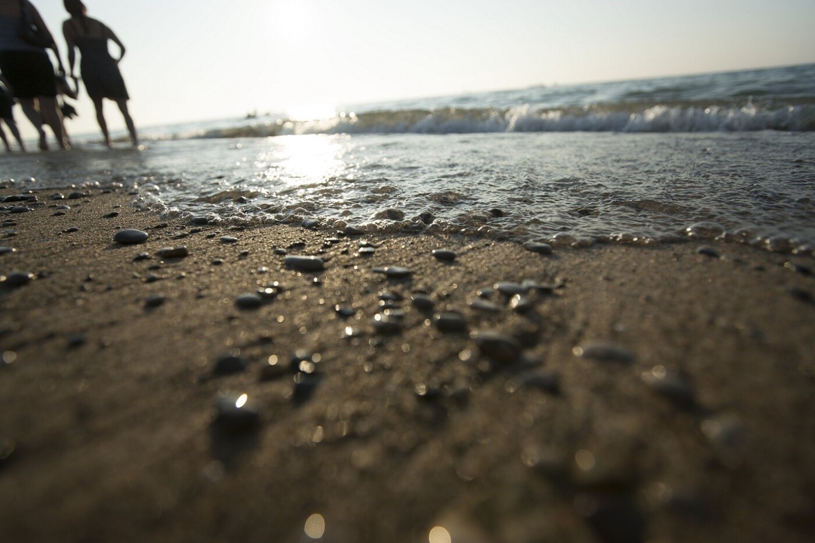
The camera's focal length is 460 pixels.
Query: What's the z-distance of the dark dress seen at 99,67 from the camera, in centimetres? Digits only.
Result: 468.8
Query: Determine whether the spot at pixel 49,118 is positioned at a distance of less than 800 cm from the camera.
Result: yes
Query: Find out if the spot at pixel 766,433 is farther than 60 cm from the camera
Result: yes
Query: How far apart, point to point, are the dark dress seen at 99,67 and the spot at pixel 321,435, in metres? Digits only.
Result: 5.137
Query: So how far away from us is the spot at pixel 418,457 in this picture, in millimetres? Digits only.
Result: 1238
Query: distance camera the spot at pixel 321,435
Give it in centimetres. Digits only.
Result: 127.1
